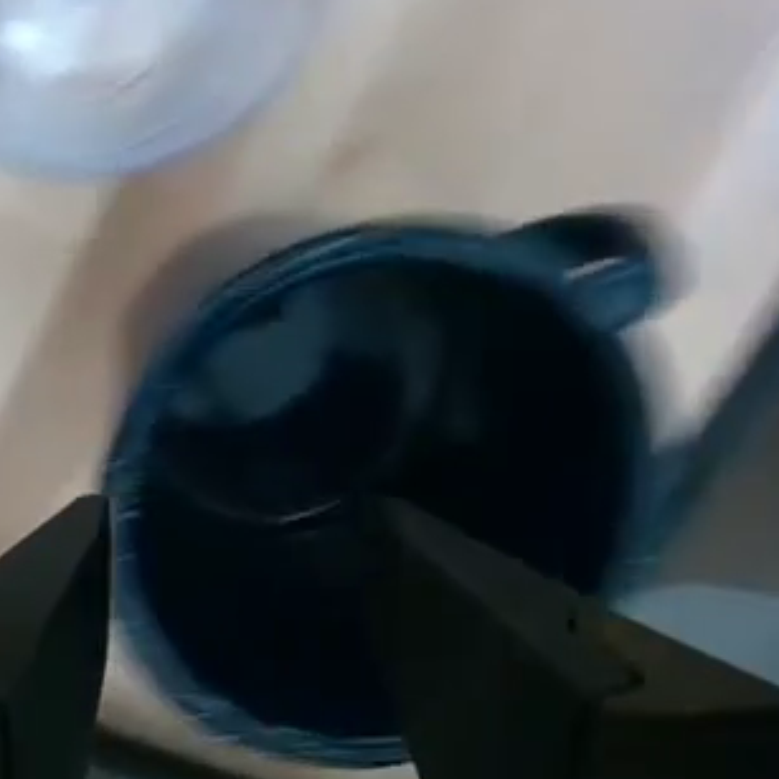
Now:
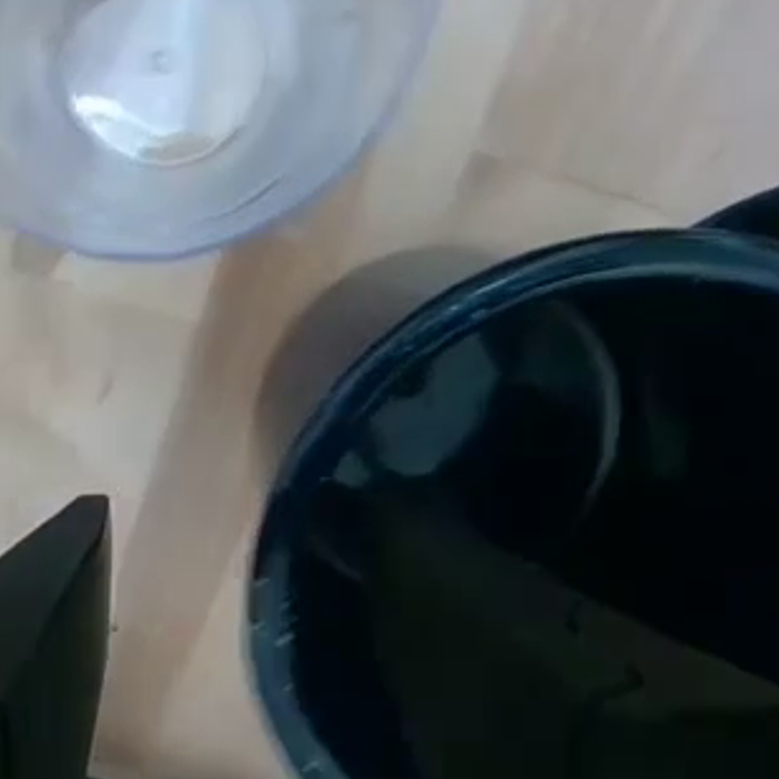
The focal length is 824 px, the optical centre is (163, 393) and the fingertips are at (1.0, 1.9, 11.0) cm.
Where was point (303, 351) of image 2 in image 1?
[168, 287]
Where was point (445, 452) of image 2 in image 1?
[278, 395]
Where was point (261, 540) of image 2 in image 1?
[112, 452]
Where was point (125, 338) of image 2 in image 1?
[6, 254]
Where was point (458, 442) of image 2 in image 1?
[288, 381]
